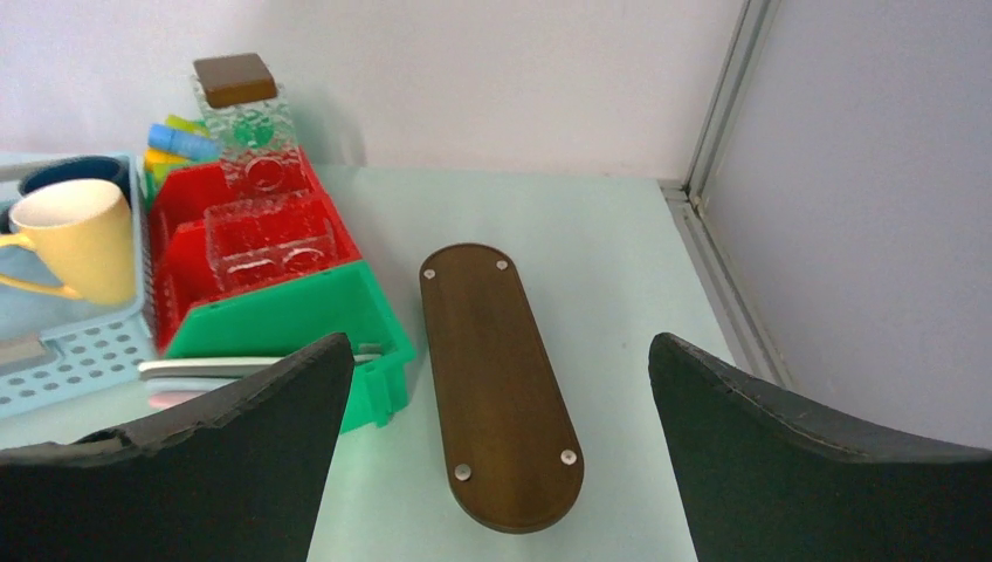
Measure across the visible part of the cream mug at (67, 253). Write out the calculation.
Actual size ~ 11.0 cm
Edge pixels: (67, 180), (67, 297)
Apparent size = 297 - 180 = 117 px
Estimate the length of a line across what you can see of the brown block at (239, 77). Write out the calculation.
Actual size ~ 6.1 cm
Edge pixels: (202, 85), (270, 72)
Apparent size = sqrt((270 - 202)**2 + (85 - 72)**2) = 69 px
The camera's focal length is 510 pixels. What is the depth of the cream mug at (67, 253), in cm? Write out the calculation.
Depth = focal length * actual size / apparent size = 510 * 11.0 / 117 = 47.9 cm
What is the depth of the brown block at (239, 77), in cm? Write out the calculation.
Depth = focal length * actual size / apparent size = 510 * 6.1 / 69 = 45.1 cm
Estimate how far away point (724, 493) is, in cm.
9.9
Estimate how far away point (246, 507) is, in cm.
8.9
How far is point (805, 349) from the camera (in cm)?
49.6
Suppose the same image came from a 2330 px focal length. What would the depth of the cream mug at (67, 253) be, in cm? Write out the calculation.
Depth = focal length * actual size / apparent size = 2330 * 11.0 / 117 = 219.1 cm
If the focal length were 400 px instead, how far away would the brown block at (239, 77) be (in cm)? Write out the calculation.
Depth = focal length * actual size / apparent size = 400 * 6.1 / 69 = 35.4 cm
